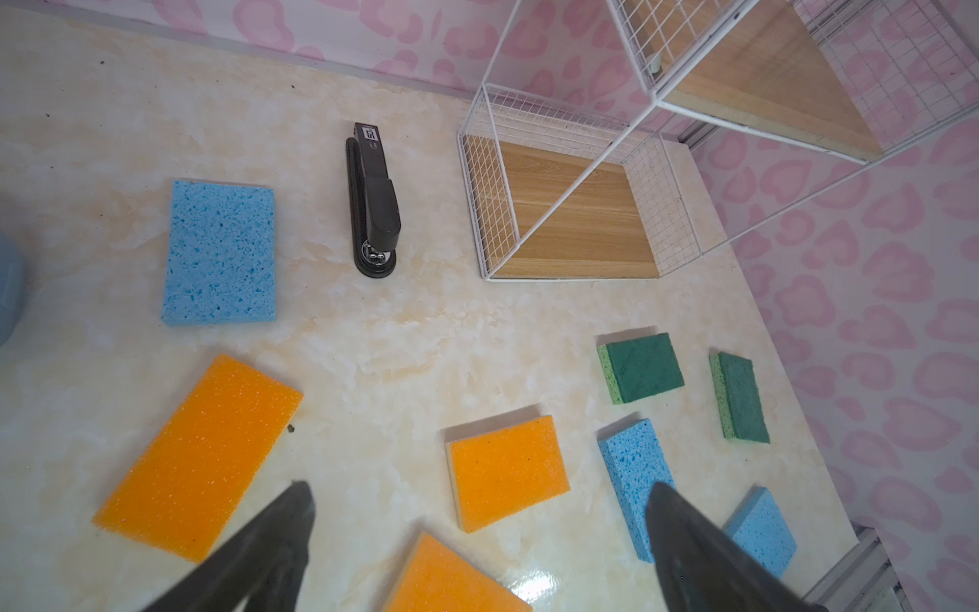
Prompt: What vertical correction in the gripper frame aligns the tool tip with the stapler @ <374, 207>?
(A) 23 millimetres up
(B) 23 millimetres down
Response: A

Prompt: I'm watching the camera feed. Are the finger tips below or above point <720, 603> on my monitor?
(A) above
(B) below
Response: A

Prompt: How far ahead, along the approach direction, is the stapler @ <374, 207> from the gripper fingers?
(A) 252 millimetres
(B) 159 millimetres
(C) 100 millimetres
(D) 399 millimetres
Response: A

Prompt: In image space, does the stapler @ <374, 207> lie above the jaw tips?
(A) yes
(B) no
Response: A

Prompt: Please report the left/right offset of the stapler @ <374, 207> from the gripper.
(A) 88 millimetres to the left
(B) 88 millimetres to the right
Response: A

